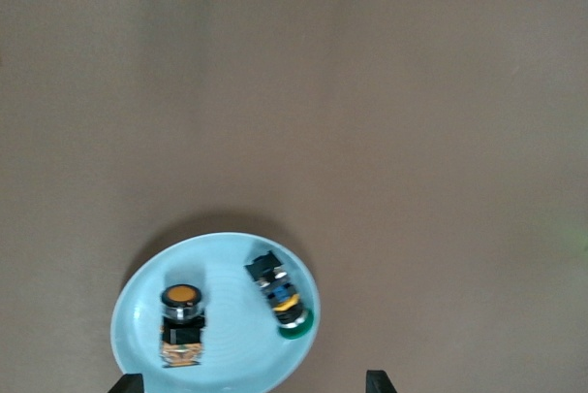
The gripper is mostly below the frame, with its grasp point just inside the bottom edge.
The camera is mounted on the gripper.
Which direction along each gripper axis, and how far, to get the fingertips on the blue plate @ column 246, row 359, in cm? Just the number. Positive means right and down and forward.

-2.5, 8.0, 20.9

